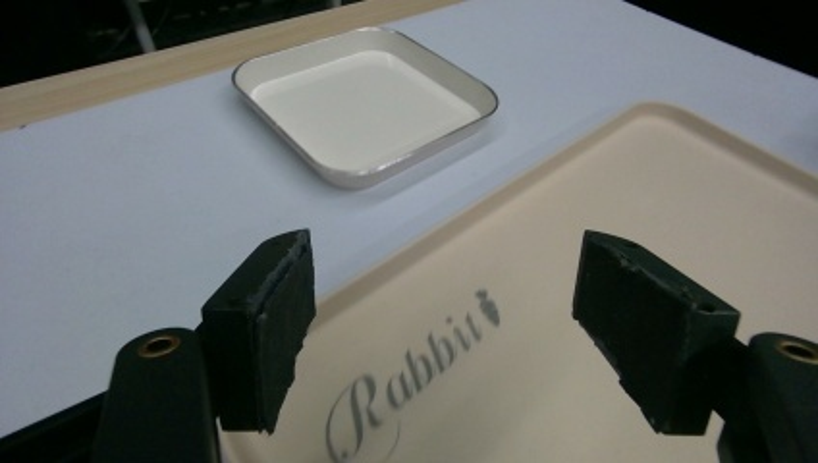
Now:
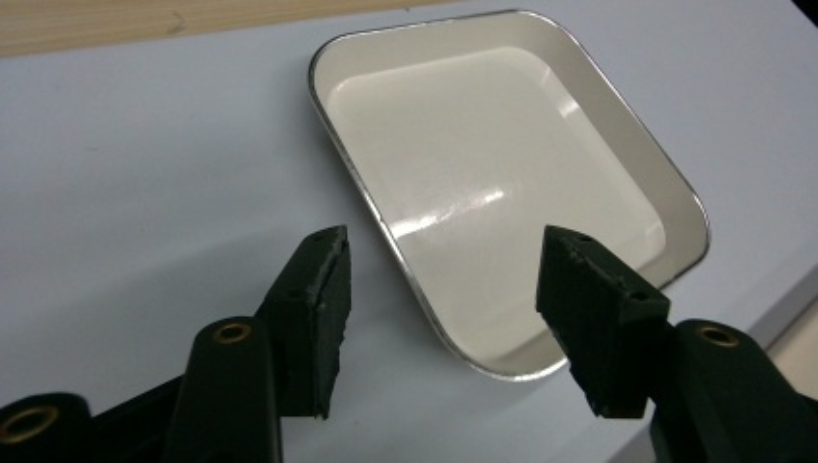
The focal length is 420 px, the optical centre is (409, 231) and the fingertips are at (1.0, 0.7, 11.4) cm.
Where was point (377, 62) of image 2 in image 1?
[278, 73]
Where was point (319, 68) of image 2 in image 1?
[240, 79]
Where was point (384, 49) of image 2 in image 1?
[280, 63]
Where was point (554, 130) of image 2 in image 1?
[406, 86]
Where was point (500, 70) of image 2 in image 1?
[362, 65]
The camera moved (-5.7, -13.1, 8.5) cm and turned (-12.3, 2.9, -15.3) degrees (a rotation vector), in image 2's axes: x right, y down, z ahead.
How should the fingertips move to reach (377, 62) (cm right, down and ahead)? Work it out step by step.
Match in image 1: (278, 73)
Lens distortion: small
Without the rotation = (278, 73) rotated by (12.3, -2.9, 15.3) degrees = (303, -82)
Disparity in y = -82 - 62 = -144 px
Pixels from centre = -82 - 231 = -313 px
Depth = (focal length * move down - pixels from centre * move ahead) / disparity = (420 * (-13.1) - (-313) * 8.5) / (-144) = (-5502 - (-2660.5)) / (-144) = -2841.5 / (-144) = 19.7 cm
Right of the camera = (x - centre x) * depth / focal length = (377 - 409) * 19.7 / 420 = -1.5 cm
Down from the camera = (y - centre y) * depth / focal length = (62 - 231) * 19.7 / 420 = -7.9 cm
From the fingertips = (right, down, depth) - fingertips = (-1.5, -7.9, 19.7) - (1.0, 0.7, 11.4) = (-2.5, -8.6, 8.3) cm
Would closing now pinch that exact spot? no
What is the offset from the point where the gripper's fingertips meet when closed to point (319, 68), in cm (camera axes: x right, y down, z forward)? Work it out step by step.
Match in image 1: (240, 79)
Lens distortion: small
Without the rotation = (240, 79) rotated by (12.3, -2.9, 15.3) degrees = (258, -88)
Disparity in y = -88 - 68 = -156 px
Pixels from centre = -88 - 231 = -319 px
Depth = (focal length * move down - pixels from centre * move ahead) / disparity = (420 * (-13.1) - (-319) * 8.5) / (-156) = (-5502 - (-2711.5)) / (-156) = -2790.5 / (-156) = 17.9 cm
Right of the camera = (x - centre x) * depth / focal length = (319 - 409) * 17.9 / 420 = -3.8 cm
Down from the camera = (y - centre y) * depth / focal length = (68 - 231) * 17.9 / 420 = -6.9 cm
From the fingertips = (right, down, depth) - fingertips = (-3.8, -6.9, 17.9) - (1.0, 0.7, 11.4) = (-4.8, -7.6, 6.5) cm
Would closing now pinch that exact spot? no
